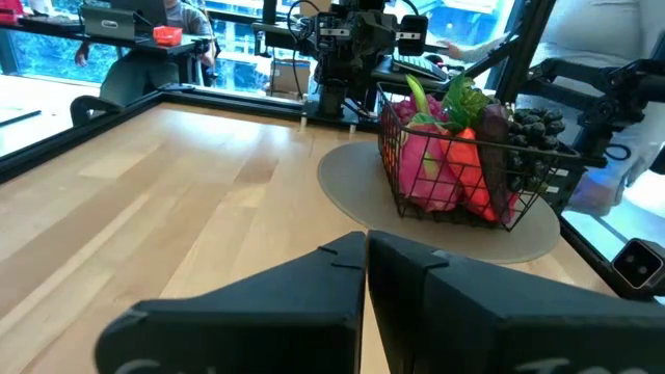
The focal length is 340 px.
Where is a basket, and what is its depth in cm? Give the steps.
Location: (167, 35)
Opposite edges: (154, 36), (182, 36)
Apparent size = 182 - 154 = 28 px
True size ≈ 14.1 cm
Distance = focal length × true size / apparent size = 340 × 14.1 / 28 = 171.2 cm
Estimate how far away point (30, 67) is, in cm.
280.0
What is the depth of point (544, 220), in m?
0.492
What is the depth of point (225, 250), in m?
0.328
